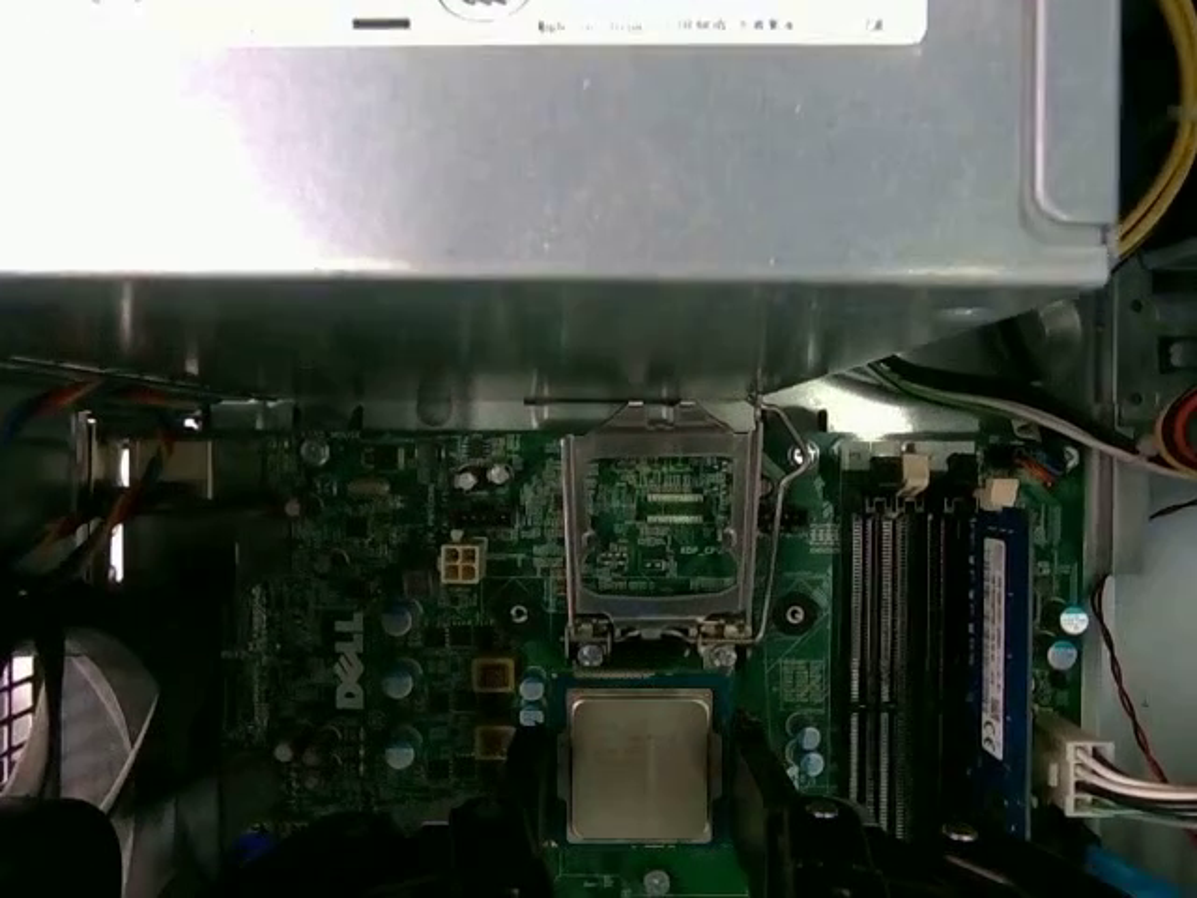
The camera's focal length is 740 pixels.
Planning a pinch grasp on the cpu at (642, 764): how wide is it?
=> 29 millimeters
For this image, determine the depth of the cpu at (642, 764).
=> 151 millimeters
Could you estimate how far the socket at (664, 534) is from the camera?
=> 203 millimeters
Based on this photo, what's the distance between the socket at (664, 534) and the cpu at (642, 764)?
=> 67 millimeters
